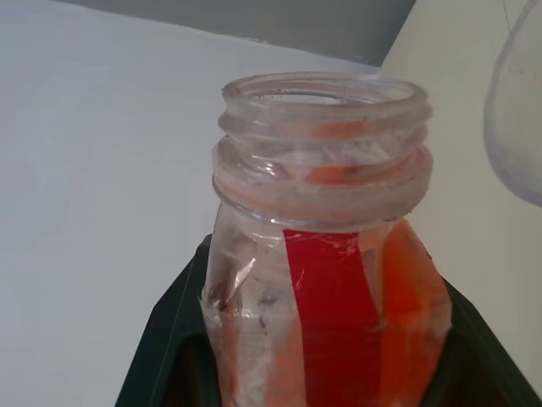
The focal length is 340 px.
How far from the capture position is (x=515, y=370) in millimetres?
62

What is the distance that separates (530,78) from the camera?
29.1 cm

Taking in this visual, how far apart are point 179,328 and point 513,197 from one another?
32.3 cm

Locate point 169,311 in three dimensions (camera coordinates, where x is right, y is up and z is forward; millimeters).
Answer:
(-20, -21, 66)

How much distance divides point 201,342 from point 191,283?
14mm

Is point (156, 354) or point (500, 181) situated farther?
point (500, 181)

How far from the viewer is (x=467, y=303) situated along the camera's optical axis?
75 millimetres

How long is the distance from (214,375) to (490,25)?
454mm

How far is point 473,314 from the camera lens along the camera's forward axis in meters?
0.072

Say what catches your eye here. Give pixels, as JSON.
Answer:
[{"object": "drink", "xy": [335, 331]}]

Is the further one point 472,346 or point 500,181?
point 500,181

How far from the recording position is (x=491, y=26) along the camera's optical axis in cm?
36.0

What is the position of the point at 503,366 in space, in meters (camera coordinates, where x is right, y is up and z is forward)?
(0.043, -0.030, 0.062)

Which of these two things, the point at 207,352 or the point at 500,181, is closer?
the point at 207,352

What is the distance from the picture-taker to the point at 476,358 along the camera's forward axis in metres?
0.063

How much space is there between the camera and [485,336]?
6.8 cm

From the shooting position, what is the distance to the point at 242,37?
2.600 ft
